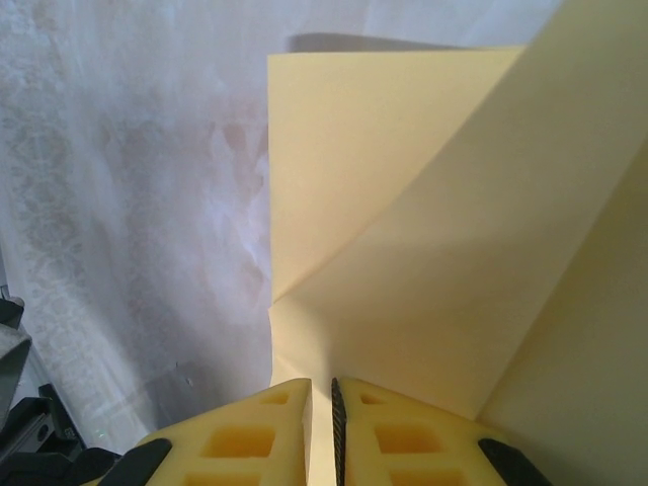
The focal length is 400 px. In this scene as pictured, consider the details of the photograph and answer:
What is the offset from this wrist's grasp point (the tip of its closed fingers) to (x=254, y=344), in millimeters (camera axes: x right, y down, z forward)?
(-21, -6, 26)

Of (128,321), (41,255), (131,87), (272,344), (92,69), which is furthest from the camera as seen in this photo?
(41,255)

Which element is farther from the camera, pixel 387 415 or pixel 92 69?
pixel 92 69

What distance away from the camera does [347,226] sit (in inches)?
3.28

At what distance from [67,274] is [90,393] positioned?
0.089 m

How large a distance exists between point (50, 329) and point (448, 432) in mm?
390

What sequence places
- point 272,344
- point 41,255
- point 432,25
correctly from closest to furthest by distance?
point 432,25 < point 272,344 < point 41,255

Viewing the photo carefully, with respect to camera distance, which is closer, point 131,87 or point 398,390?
point 398,390

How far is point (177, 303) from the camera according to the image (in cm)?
15.1

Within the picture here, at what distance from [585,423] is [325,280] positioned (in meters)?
0.054

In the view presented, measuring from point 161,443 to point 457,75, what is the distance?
0.246 feet

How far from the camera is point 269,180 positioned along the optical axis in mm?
99

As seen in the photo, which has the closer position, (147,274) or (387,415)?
(387,415)

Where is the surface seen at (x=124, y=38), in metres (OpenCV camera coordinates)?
(-0.072, -0.074, 0.141)

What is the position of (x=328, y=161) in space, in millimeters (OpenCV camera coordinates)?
(1, -18, 85)

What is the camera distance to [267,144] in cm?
9.7

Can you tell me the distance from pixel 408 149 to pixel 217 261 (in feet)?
0.250

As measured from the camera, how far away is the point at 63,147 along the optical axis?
8.50 inches

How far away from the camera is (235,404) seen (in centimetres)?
7.7

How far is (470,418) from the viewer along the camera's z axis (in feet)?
0.238

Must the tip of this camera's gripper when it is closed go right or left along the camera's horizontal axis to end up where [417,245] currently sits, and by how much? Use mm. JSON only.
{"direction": "right", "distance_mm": 16}

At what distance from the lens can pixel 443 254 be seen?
0.229 feet

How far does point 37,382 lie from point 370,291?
20.03 inches

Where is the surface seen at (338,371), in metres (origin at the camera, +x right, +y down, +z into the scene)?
(0.003, 0.029, 0.094)

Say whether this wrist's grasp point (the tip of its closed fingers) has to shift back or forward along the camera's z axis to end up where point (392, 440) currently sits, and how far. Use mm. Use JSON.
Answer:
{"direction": "back", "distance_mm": 22}

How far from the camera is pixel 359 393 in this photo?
3.15 inches

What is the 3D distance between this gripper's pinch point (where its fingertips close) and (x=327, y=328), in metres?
0.016
